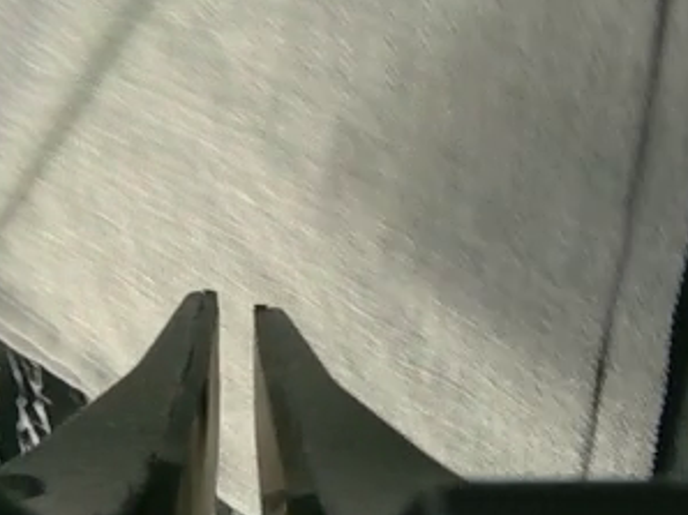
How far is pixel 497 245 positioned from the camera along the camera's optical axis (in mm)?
145

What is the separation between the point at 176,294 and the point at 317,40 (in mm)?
87

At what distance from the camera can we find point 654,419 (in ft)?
0.453

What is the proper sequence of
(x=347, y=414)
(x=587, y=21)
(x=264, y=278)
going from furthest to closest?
(x=264, y=278)
(x=587, y=21)
(x=347, y=414)

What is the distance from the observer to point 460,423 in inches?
6.60

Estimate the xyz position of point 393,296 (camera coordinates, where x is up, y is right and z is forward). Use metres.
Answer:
(-0.007, 0.009, 0.167)

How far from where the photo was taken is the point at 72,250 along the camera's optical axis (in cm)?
24.9

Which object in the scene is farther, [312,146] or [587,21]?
[312,146]

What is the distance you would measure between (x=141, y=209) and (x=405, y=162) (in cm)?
8.5

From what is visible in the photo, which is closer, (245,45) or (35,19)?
(245,45)

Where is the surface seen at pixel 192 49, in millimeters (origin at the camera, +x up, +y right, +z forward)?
(42, -30, 177)

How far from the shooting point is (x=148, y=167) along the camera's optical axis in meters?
0.204

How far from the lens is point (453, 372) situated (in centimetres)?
16.4

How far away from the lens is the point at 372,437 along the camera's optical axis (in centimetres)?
9.1

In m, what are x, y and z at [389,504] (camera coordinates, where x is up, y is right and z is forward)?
(-0.019, 0.003, 0.072)

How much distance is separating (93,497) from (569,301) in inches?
3.46

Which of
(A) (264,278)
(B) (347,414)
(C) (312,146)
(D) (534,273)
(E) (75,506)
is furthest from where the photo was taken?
(A) (264,278)

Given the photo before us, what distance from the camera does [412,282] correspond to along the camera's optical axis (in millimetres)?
162

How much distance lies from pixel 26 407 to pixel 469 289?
0.782ft

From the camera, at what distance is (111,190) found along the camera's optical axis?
220mm

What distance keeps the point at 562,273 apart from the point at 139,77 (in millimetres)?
103

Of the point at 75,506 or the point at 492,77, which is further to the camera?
the point at 492,77

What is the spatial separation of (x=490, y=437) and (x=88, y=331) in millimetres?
140
